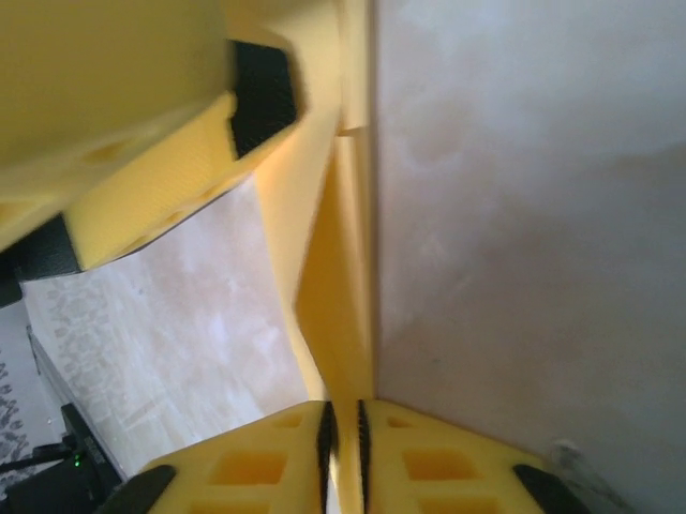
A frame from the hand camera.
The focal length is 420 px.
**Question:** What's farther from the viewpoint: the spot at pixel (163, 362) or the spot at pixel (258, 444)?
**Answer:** My answer is the spot at pixel (163, 362).

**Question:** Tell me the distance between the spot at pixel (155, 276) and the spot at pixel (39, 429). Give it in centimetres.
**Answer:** Straight line: 63.4cm.

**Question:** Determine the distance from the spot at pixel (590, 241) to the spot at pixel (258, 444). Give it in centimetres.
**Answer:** Straight line: 5.9cm.

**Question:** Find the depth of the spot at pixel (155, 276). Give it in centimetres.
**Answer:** About 17.2cm.

